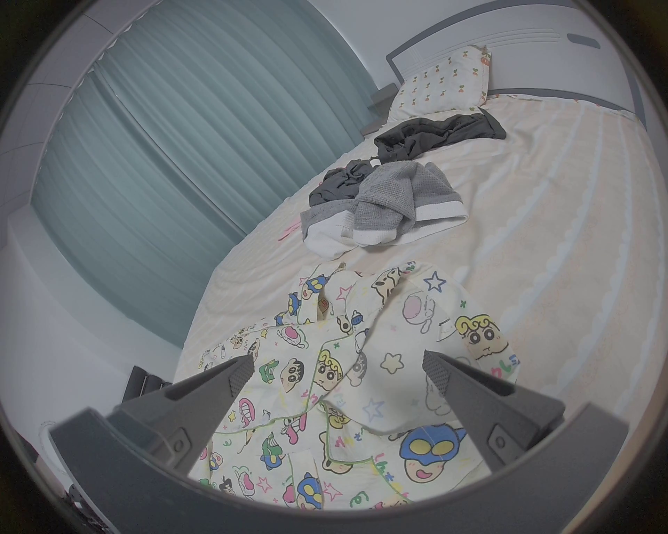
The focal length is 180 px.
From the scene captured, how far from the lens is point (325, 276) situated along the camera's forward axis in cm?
28.7

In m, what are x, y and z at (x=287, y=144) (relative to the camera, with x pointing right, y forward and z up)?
(-0.346, 1.175, 0.925)

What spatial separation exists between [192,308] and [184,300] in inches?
4.64

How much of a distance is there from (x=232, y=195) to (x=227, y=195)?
1.60 inches

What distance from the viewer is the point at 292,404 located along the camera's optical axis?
0.19m

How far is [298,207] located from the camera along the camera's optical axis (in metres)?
0.80

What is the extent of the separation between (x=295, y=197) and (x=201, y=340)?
857 millimetres

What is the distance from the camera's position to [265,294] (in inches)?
17.20

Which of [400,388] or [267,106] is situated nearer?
[400,388]

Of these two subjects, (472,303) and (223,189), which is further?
(223,189)

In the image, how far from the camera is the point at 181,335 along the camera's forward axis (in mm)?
1585

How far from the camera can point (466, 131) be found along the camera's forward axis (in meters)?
0.33

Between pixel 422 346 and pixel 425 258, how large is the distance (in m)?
0.12

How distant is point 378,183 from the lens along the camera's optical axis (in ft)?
0.84

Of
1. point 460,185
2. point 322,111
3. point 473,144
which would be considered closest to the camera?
point 460,185

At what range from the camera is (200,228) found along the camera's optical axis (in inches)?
48.35

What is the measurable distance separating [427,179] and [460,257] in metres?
0.14

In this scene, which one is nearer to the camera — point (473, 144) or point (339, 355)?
point (339, 355)

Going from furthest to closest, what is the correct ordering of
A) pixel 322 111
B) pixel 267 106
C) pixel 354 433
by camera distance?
pixel 322 111 > pixel 267 106 > pixel 354 433

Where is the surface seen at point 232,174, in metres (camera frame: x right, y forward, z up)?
(-0.751, 1.141, 0.690)

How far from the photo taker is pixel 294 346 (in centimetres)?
26.3

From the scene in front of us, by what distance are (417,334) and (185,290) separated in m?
1.94

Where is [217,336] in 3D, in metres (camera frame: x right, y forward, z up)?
(-0.347, 0.464, -0.206)
